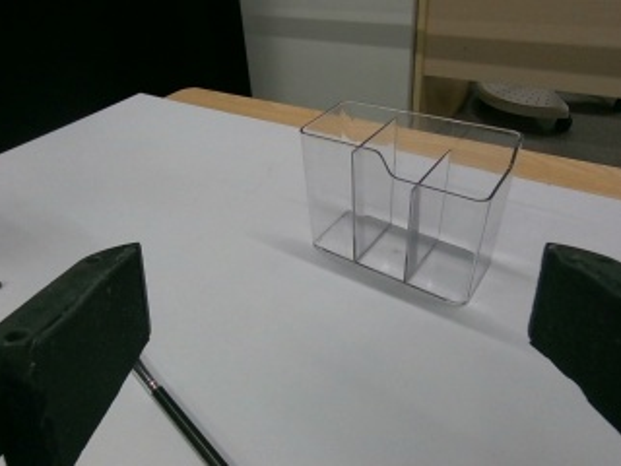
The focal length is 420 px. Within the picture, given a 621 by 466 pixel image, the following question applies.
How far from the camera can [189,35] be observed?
1.455m

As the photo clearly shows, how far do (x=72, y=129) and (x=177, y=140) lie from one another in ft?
0.589

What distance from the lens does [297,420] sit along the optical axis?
0.742ft

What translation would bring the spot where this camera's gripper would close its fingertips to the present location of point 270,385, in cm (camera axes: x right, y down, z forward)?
(-2.9, 8.0, 13.2)

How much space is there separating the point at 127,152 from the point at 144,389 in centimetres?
34.7

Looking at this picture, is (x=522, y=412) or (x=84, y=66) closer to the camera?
(x=522, y=412)

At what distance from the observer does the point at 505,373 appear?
9.45 inches

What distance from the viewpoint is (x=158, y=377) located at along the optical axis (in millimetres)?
254

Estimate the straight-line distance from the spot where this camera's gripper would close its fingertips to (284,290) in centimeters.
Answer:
19.7

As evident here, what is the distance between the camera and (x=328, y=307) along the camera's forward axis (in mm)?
289

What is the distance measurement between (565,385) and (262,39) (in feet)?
5.793

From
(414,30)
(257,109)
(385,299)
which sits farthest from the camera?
(414,30)

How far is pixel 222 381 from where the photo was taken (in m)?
0.249

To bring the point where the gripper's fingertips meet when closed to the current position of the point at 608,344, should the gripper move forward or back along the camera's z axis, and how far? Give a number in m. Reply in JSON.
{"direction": "back", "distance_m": 0.037}

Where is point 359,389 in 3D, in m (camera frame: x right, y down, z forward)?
(0.028, 0.089, 0.239)

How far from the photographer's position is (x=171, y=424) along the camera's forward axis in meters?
0.230

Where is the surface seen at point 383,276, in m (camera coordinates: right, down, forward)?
(0.053, 0.032, 0.309)

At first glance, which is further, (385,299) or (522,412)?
(385,299)

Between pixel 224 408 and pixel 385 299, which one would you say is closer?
pixel 224 408

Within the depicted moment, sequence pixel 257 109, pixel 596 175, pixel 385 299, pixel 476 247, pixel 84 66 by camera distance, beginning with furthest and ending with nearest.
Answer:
1. pixel 84 66
2. pixel 257 109
3. pixel 596 175
4. pixel 385 299
5. pixel 476 247

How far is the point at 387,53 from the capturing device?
4.869 ft

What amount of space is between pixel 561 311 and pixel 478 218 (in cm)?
15.6

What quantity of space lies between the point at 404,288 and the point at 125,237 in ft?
0.802

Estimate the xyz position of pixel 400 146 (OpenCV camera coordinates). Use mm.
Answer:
(63, -61, 298)

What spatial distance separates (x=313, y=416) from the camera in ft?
0.747

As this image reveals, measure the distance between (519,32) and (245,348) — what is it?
135.6 centimetres

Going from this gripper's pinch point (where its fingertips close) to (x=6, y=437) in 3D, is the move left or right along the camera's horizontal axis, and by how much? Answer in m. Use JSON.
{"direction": "left", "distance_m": 0.048}
